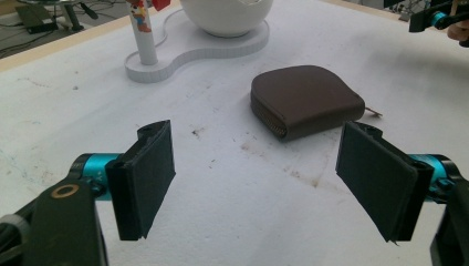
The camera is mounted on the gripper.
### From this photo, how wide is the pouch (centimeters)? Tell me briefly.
I'd estimate 10.9 centimetres.

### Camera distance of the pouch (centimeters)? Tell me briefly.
About 23.6 centimetres.

